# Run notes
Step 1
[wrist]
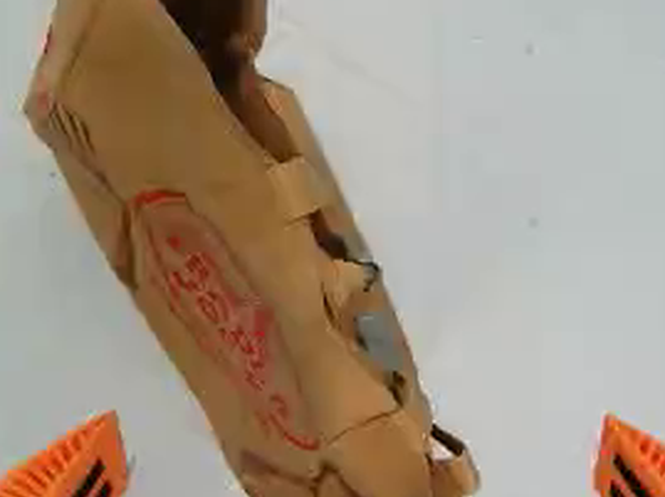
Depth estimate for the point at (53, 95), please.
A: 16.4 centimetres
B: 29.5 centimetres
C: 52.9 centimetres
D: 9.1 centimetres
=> B: 29.5 centimetres
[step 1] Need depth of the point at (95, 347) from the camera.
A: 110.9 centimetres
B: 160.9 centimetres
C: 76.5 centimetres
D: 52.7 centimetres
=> D: 52.7 centimetres
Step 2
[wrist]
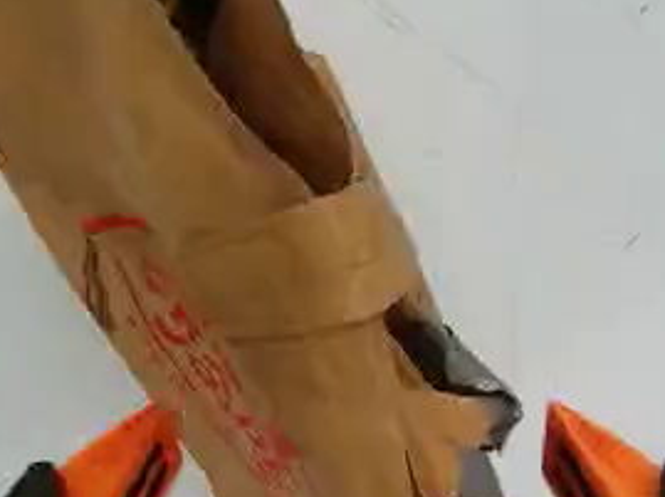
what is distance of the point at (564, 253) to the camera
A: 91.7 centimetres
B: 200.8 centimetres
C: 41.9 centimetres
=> C: 41.9 centimetres
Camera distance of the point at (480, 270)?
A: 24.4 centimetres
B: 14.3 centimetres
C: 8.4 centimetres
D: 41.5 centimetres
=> D: 41.5 centimetres
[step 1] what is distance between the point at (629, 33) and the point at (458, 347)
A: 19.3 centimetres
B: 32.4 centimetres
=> B: 32.4 centimetres
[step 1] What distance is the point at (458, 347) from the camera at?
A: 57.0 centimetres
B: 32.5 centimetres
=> A: 57.0 centimetres
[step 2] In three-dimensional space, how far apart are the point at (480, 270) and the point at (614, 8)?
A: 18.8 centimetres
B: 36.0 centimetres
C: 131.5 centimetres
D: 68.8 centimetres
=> A: 18.8 centimetres
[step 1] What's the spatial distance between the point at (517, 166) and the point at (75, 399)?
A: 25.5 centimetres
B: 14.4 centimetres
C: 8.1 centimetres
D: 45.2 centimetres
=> D: 45.2 centimetres
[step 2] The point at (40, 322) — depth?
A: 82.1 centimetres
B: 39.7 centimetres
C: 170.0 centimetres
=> B: 39.7 centimetres
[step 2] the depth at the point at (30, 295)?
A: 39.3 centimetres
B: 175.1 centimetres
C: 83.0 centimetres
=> A: 39.3 centimetres
